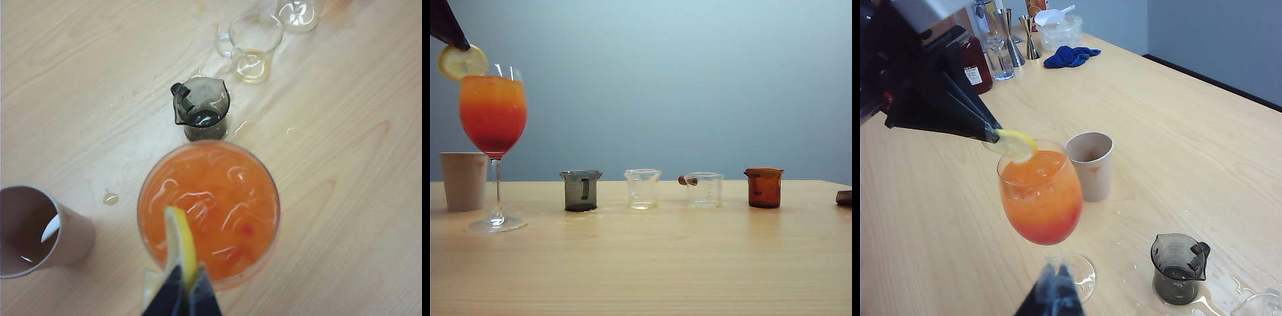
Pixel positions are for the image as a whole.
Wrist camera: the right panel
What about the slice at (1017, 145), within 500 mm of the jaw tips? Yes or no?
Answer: Yes
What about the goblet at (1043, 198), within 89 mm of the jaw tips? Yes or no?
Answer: No
